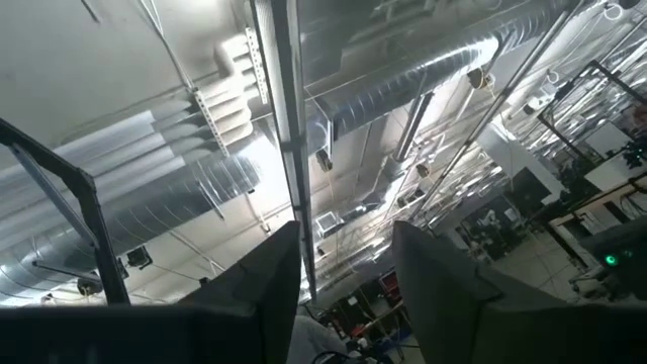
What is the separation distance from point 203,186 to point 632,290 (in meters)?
3.910

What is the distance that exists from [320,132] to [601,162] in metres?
2.853

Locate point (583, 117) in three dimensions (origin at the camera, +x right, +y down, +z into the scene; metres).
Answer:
(3.379, -0.802, 4.176)

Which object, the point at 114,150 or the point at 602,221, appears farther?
the point at 602,221

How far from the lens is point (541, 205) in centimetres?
417.9

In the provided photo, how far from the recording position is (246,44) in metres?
2.109

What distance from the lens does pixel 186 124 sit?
2.295 m

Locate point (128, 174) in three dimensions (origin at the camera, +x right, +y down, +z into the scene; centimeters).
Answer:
(-137.3, -3.9, 231.2)

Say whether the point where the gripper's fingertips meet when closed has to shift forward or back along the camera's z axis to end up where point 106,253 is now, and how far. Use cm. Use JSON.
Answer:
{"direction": "forward", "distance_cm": 70.3}

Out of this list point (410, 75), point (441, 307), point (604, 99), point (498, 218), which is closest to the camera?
point (441, 307)

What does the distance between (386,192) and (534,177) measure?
2.016m

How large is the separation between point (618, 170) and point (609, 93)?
151.1cm

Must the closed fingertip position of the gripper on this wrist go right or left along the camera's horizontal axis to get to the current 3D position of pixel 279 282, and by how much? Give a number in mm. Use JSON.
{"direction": "left", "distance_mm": 20}

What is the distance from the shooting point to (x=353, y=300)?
5224mm

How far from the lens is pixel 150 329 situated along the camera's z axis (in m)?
0.035

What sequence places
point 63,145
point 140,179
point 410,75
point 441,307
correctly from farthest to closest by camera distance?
point 410,75, point 140,179, point 63,145, point 441,307

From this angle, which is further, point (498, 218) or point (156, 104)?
point (498, 218)

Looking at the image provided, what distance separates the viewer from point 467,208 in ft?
17.415

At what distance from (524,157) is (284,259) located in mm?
5265

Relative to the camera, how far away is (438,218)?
215.04 inches

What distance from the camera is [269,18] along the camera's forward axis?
1.637 m

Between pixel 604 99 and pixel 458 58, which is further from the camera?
pixel 604 99

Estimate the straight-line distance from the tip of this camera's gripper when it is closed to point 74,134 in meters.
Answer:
2.398

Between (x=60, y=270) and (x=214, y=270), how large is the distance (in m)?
2.252

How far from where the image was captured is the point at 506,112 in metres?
5.071

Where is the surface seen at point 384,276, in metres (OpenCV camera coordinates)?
(1.024, 1.577, 5.340)

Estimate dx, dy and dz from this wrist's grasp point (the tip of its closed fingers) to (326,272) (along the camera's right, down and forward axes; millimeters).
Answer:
(56, 1517, 5328)
